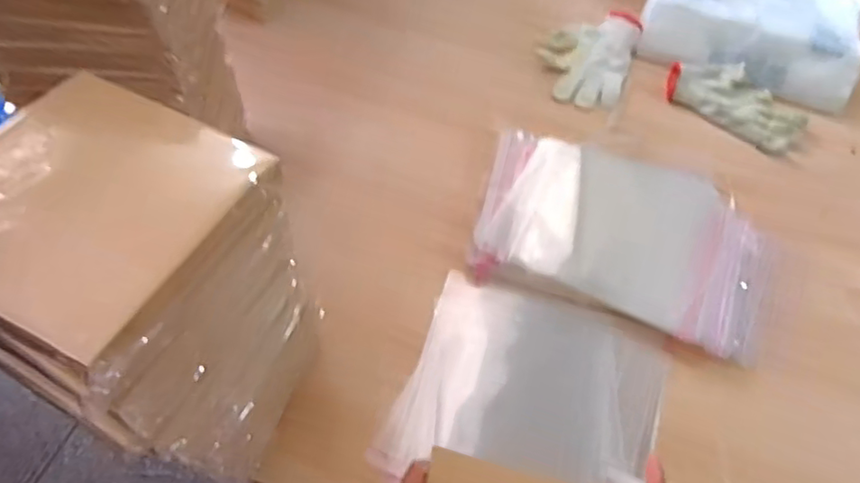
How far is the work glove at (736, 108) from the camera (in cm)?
83.2
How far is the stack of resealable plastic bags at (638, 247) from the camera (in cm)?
68.8
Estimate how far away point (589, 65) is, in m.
0.86
